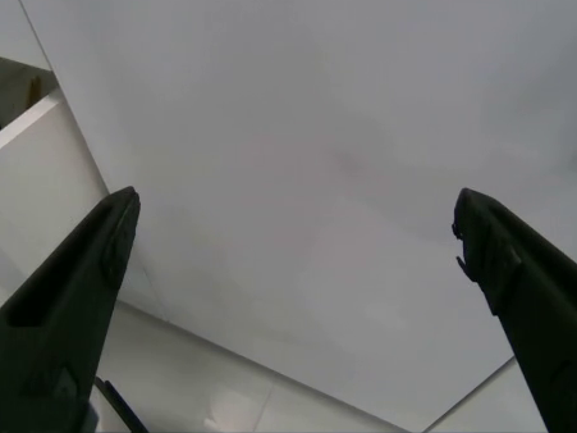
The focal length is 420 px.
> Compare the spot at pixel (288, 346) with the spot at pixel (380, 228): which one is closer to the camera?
The spot at pixel (380, 228)
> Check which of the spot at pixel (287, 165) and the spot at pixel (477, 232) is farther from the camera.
The spot at pixel (287, 165)
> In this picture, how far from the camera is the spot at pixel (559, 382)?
~0.08 m
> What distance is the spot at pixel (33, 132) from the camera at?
~0.33 m
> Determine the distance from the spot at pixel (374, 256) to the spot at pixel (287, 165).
~0.10 m
